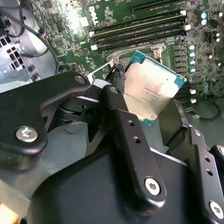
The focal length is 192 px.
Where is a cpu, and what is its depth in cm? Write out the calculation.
Pixel: (154, 89)
Endpoints: (125, 77), (168, 101)
Apparent span = sqrt((168 - 125)**2 + (101 - 77)**2) = 49 px
Real span ~ 4.1 cm
Distance from the camera = focal length * real span / apparent span = 192 * 4.1 / 49 = 16.1 cm
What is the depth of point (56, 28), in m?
0.308
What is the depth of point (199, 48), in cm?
31.6
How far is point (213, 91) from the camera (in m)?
0.362
